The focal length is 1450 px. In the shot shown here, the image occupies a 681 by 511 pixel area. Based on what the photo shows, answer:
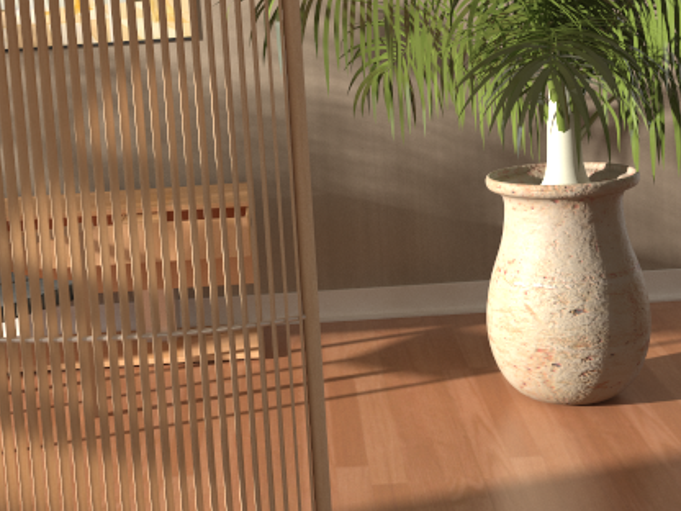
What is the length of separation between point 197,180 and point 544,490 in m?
2.33

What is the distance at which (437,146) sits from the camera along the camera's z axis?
584cm

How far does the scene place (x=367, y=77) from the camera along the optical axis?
5497 millimetres

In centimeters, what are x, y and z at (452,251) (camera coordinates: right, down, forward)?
(45, -2, 593)

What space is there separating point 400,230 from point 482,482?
195 centimetres

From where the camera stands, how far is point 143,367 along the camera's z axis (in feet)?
7.94

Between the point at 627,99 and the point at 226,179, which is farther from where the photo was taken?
the point at 226,179

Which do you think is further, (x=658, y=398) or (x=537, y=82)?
(x=658, y=398)

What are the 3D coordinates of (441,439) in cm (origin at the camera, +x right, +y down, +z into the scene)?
(30, 55, 446)

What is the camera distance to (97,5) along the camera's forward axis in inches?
90.3

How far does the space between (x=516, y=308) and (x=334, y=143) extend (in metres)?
1.49

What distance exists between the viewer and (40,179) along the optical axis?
236cm

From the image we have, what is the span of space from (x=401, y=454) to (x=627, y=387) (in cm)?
94

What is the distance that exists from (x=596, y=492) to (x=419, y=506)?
48 centimetres

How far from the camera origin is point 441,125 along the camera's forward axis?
5822 millimetres

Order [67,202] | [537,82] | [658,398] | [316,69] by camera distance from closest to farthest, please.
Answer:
1. [67,202]
2. [537,82]
3. [658,398]
4. [316,69]

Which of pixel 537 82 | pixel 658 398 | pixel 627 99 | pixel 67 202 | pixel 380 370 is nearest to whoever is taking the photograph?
pixel 67 202

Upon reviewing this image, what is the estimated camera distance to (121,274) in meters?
2.39

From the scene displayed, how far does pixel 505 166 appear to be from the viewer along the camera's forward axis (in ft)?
19.2

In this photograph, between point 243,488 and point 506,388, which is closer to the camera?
point 243,488

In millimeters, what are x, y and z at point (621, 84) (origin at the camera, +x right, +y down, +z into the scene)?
(852, -522, 4451)

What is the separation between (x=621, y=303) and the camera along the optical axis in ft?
14.9

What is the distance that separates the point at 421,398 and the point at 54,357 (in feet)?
8.41
